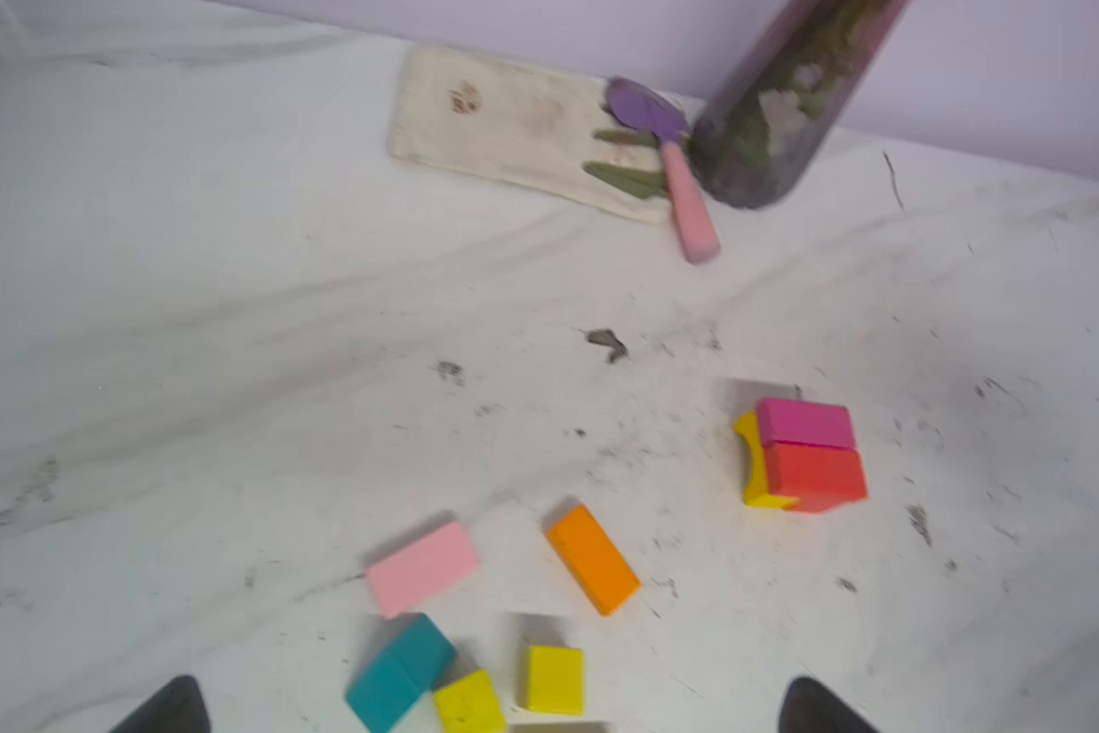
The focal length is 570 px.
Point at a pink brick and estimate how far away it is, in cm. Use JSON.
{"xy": [439, 559], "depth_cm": 32.9}
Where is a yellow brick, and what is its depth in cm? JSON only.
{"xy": [466, 703], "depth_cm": 28.9}
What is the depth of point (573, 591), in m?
0.351
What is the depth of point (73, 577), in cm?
30.7
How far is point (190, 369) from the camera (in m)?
0.364
